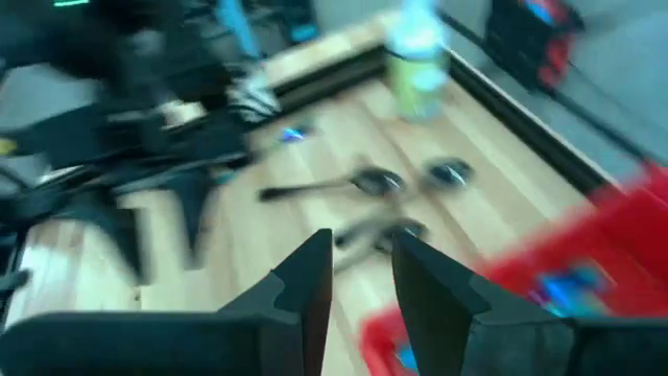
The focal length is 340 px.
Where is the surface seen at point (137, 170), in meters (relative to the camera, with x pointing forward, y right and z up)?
(0.276, -0.158, 0.013)

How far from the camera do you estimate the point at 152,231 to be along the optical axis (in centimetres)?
49.3

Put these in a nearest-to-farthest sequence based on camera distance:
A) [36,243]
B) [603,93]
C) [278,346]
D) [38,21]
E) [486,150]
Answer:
[278,346]
[38,21]
[486,150]
[36,243]
[603,93]

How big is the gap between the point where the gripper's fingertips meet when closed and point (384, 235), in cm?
29.7

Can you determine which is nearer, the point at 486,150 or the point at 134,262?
the point at 134,262

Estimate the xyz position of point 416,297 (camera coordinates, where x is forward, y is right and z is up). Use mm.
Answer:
(83, 21, -27)

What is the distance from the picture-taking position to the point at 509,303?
0.06 meters

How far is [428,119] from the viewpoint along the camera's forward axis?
1.639 ft

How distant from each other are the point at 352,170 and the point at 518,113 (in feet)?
0.77

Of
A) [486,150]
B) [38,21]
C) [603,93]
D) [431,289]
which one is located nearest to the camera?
[431,289]

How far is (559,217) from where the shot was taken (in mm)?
372

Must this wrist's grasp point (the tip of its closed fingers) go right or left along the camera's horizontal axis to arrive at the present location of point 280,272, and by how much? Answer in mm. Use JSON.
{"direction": "left", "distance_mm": 22}

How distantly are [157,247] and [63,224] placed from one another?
20.4 centimetres

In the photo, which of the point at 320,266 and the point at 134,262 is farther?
the point at 134,262

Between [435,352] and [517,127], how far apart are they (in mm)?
446

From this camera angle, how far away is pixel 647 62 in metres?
1.41

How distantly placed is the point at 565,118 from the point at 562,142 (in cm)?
138.1

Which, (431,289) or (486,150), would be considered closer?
(431,289)

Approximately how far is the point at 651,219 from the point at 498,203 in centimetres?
13.5

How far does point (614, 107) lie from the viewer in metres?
1.48

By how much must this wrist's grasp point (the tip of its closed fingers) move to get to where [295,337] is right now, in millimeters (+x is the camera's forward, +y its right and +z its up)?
(-61, -16, -3)

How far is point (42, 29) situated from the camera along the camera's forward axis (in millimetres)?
216

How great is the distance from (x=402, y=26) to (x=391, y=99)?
14.4cm

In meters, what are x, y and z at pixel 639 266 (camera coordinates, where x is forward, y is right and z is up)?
(0.320, 0.292, -0.076)

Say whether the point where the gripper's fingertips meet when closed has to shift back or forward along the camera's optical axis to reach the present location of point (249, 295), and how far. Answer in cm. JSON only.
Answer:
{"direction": "back", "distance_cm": 4.5}

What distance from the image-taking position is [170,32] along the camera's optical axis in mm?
438

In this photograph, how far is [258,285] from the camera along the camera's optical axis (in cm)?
6.8
